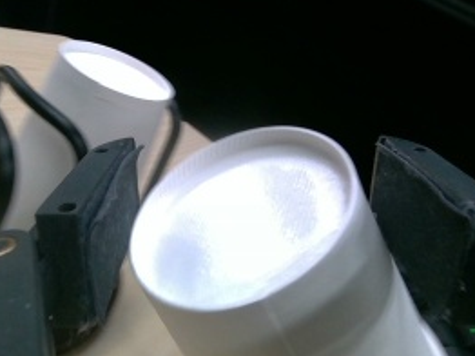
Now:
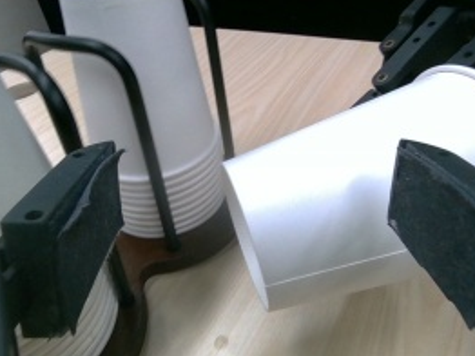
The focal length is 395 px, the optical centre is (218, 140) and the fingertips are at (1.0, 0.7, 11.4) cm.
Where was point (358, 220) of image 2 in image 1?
out of view
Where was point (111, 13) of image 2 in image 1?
[100, 104]
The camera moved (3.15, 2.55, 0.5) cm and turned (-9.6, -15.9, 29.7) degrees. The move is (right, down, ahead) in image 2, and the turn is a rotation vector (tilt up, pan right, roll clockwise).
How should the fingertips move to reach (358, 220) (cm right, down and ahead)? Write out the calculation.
In image 1: out of view, so can't triangulate
Depth ≈ 11.8 cm
Right of the camera = (x - centre x) · depth / focal length = (358 - 218) · 11.8 / 395 = 4.2 cm
Down from the camera = (y - centre y) · depth / focal length = (220 - 140) · 11.8 / 395 = 2.4 cm
Offset = (right, down, depth) - fingertips = (4.2, 2.4, 11.8) - (1.0, 0.7, 11.4) = (3.2, 1.7, 0.4) cm
Between the fingers? maybe
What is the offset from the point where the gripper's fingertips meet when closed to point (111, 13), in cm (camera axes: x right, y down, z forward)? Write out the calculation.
In image 1: (100, 104)
Lens distortion: small
Without the rotation = (100, 104) rotated by (9.6, 15.9, -29.7) degrees = (189, 76)
Parallax in x = 189 - 111 = 78 px
Pixels from centre = 189 - 218 = -29 px
Depth = (focal length · move right - pixels from centre · move ahead) / parallax = (395 · 3.15 - (-29) · 0.5) / 78 = (1244.25 - (-14.5)) / 78 = 1258.75 / 78 = 16.1 cm
Right of the camera = (x - centre x) · depth / focal length = (111 - 218) · 16.1 / 395 = -4.4 cm
Down from the camera = (y - centre y) · depth / focal length = (13 - 140) · 16.1 / 395 = -5.2 cm
Offset = (right, down, depth) - fingertips = (-4.4, -5.2, 16.1) - (1.0, 0.7, 11.4) = (-5.4, -5.9, 4.7) cm
Between the fingers? no
